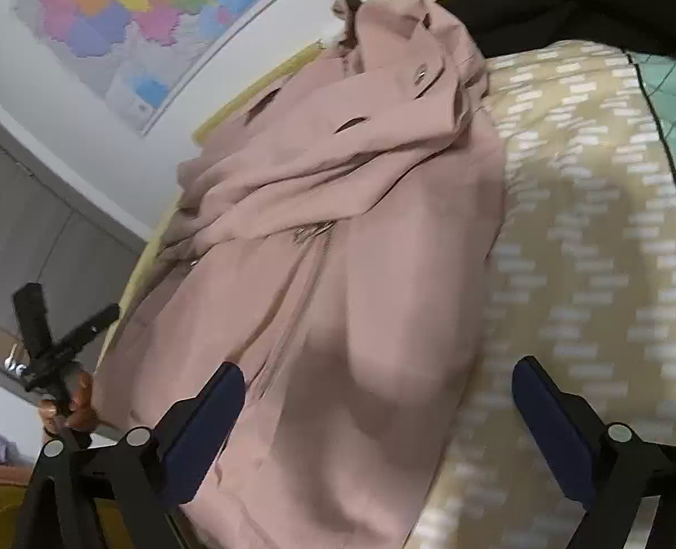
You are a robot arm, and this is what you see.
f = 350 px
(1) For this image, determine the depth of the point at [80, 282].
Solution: Somewhere near 119.9 cm.
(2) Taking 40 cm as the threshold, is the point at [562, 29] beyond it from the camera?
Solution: No.
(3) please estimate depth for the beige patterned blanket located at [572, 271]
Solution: Depth: 11.6 cm.
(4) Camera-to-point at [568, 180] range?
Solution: Depth: 13.2 cm.
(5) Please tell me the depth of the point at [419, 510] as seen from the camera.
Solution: It's about 11.3 cm away.
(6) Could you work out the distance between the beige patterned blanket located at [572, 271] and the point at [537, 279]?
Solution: Approximately 1.5 cm.
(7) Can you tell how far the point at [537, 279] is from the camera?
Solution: About 12.6 cm from the camera.
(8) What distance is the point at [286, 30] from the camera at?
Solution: Around 42.3 cm.
